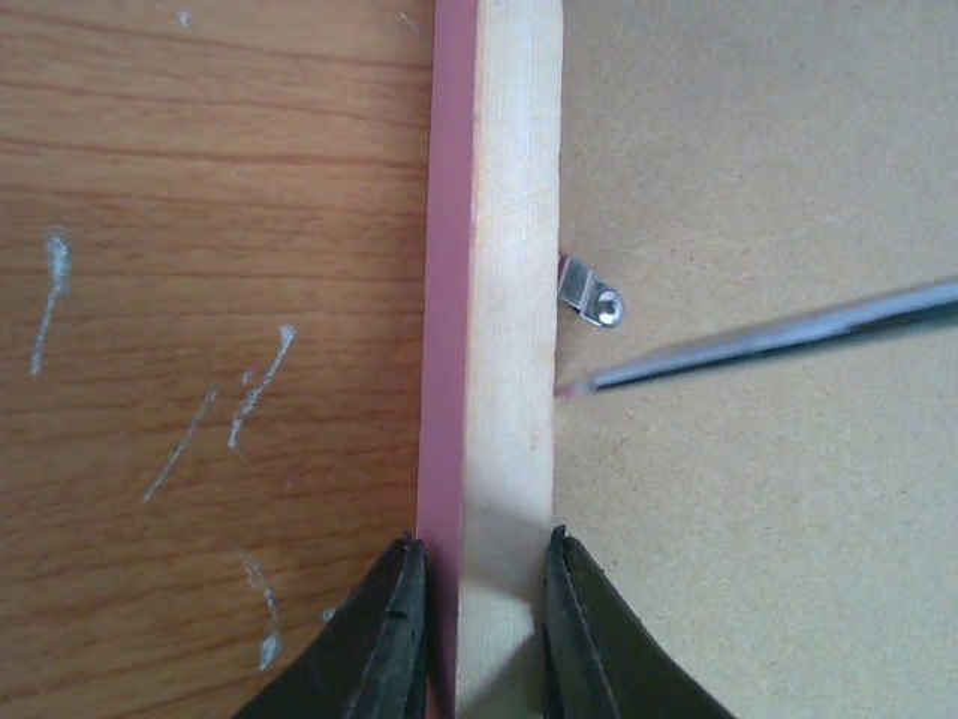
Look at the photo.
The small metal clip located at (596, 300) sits 5 cm from the gripper's fingertips.
